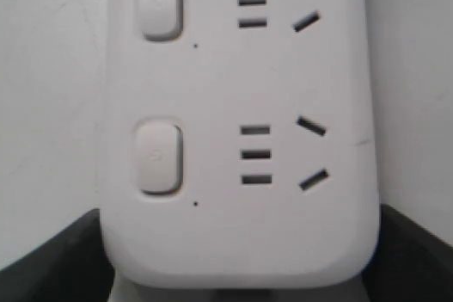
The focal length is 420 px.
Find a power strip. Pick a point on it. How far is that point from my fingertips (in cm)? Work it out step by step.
Where the fingertips would meet: at (241, 255), depth ≈ 12.0 cm
Power strip: at (238, 165), depth ≈ 9.5 cm
Ahead = object depth − fingertip depth = 9.5 − 12.0 = -2.5 cm
Right of the fingertips ≈ -0.1 cm
Down from the fingertips ≈ -2.7 cm
Straight-line distance = √(ahead² + right² + down²) = √((-2.5)² + (-0.1)² + (-2.7)²) = 3.7 cm
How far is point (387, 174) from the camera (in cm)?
13.1
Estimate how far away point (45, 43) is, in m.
0.147
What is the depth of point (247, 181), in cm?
9.6
